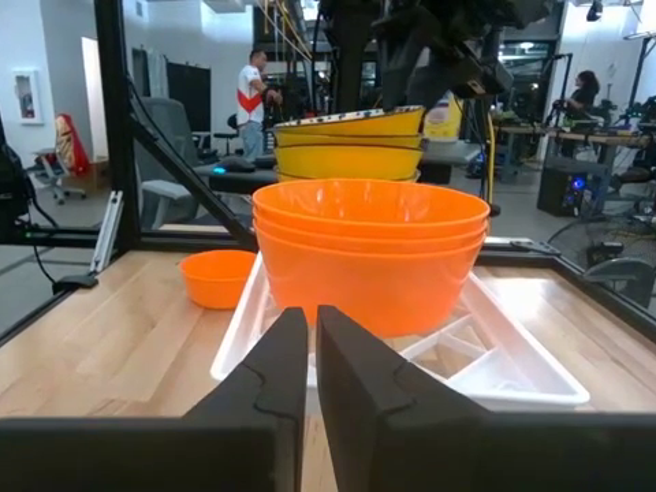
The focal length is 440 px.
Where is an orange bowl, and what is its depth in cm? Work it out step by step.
Position in the image: (397, 291)
Endpoints: (270, 280), (459, 290)
Size in the image = sqrt((459 - 270)^2 + (290 - 280)^2) = 189 px
True size: about 8.5 cm
Depth = focal length * true size / size in the image = 440 * 8.5 / 189 = 19.8 cm
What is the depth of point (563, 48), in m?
5.08
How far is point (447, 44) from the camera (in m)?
0.38
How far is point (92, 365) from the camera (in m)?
0.44
